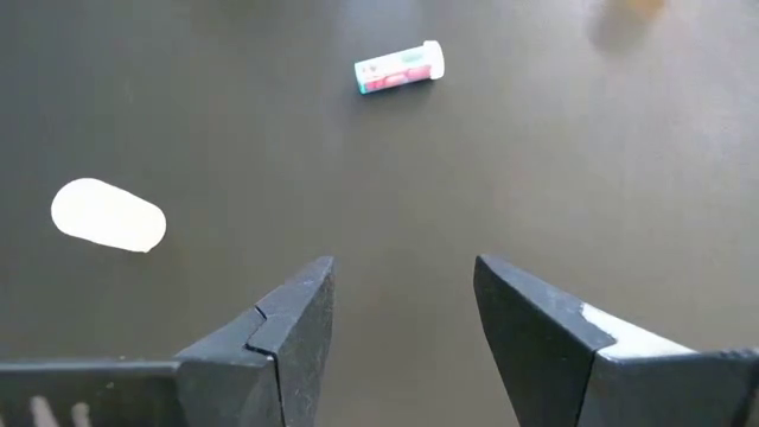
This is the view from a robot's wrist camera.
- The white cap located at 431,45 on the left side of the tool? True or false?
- false
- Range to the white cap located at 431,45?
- about 11.0 inches
